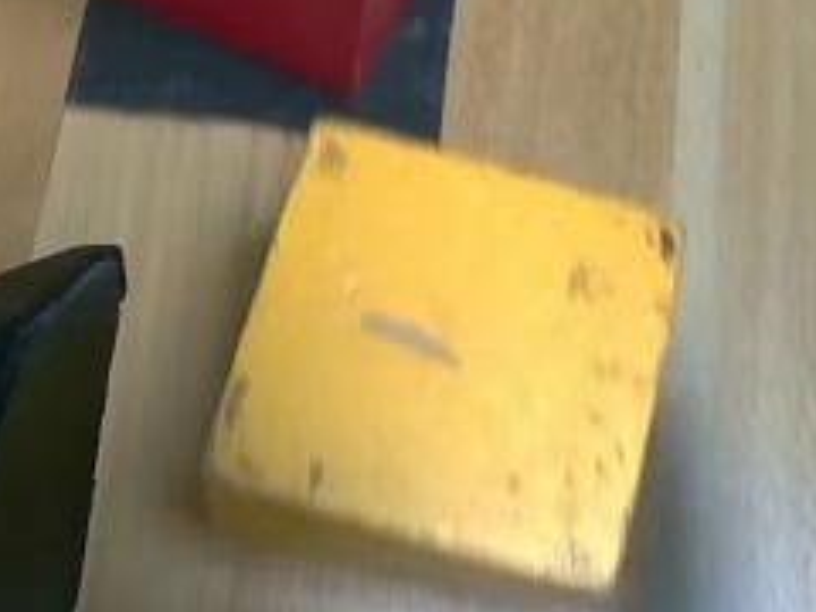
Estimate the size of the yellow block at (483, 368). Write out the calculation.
Real size ~ 3.9 cm
Opposite edges: (248, 316), (650, 406)
Size in the image = sqrt((650 - 248)**2 + (406 - 316)**2) = 412 px
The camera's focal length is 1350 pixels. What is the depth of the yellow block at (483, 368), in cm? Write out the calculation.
Depth = focal length * real size / size in the image = 1350 * 3.9 / 412 = 12.8 cm
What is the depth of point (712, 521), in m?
0.163
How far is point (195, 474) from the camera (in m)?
0.159
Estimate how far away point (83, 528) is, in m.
0.110
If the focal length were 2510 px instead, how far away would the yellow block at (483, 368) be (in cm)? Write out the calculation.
Depth = focal length * real size / size in the image = 2510 * 3.9 / 412 = 23.8 cm
